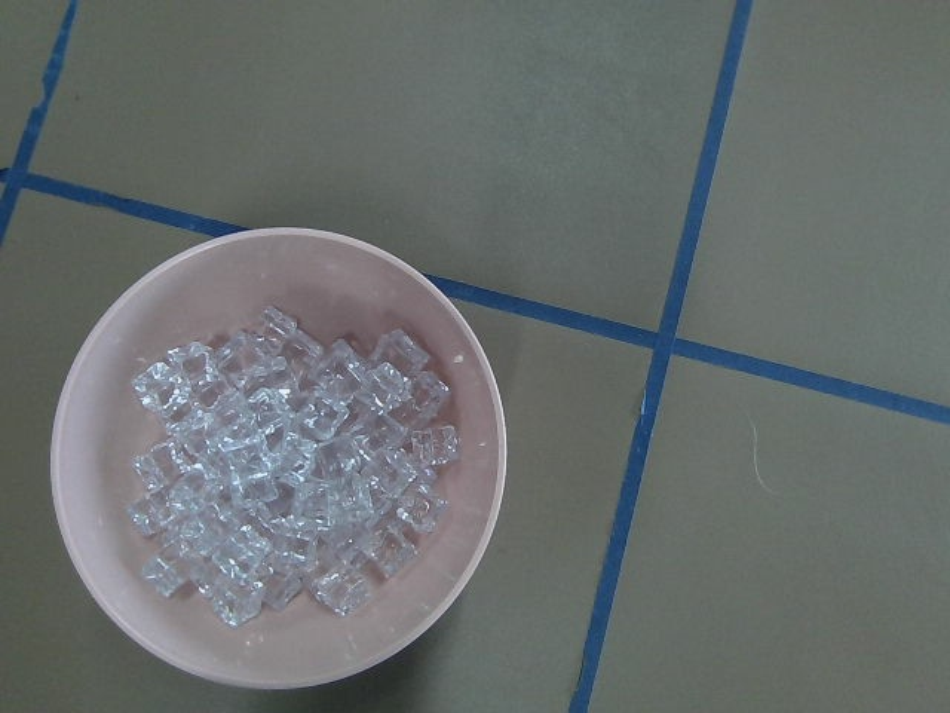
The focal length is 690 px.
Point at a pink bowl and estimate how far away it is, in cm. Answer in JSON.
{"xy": [348, 288], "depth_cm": 35.7}
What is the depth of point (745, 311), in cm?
40.6
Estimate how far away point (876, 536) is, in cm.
39.3
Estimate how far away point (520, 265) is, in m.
0.410
